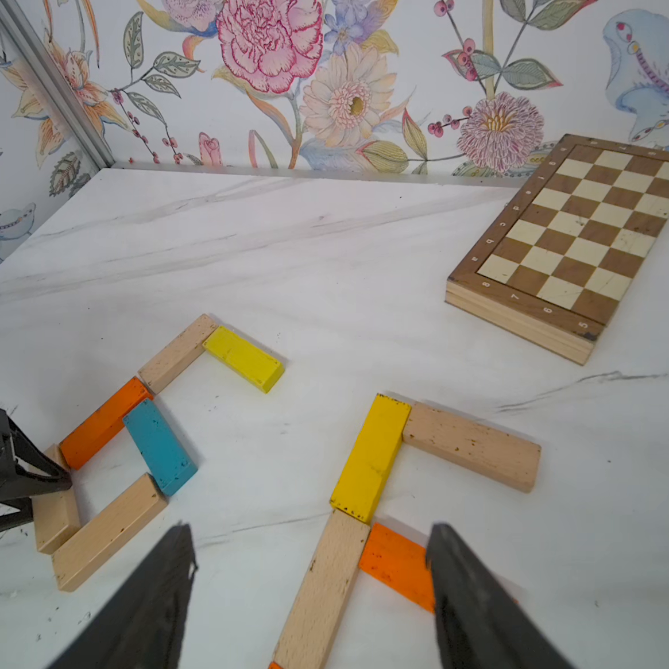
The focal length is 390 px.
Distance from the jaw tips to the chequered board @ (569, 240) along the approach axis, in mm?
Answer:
280 millimeters
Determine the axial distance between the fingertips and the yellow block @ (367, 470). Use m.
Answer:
0.150 meters
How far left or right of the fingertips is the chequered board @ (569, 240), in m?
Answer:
right by 0.232 meters
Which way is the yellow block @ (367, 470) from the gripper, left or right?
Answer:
right
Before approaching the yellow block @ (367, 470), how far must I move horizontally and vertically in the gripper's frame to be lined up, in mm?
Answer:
right by 43 millimeters; down by 125 millimeters
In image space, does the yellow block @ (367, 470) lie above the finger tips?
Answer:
yes
